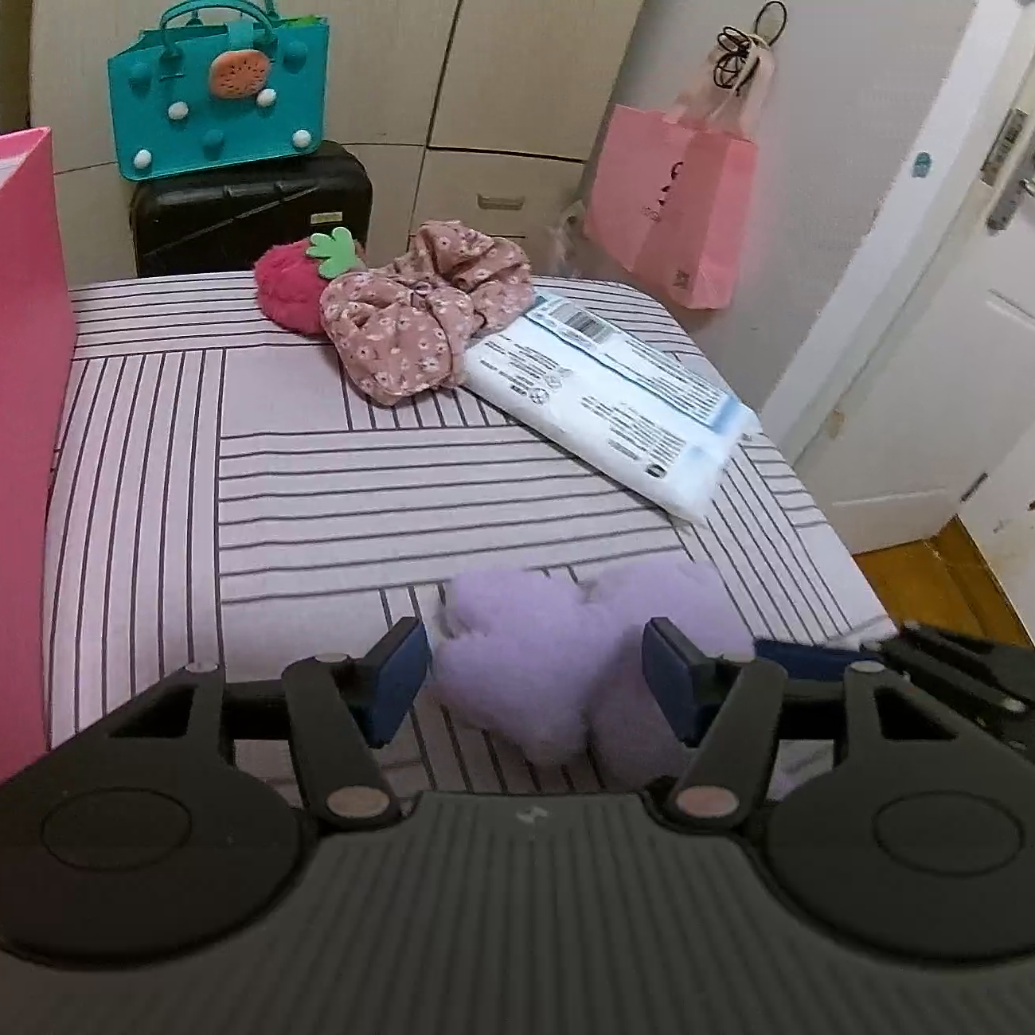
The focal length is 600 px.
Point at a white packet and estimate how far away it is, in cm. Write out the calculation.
Pixel: (589, 386)
Endpoints: (500, 331), (724, 467)
Apparent size = √((724 − 500)² + (467 − 331)²) = 262 px
Real size ≈ 12.3 cm
Distance = focal length × real size / apparent size = 600 × 12.3 / 262 = 28.2 cm
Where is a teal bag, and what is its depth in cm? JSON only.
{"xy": [200, 95], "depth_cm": 55.2}
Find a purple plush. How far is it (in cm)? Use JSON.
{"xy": [540, 659], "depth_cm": 15.5}
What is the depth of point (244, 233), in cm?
69.6
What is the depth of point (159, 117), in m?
0.546
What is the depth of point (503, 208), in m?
1.103
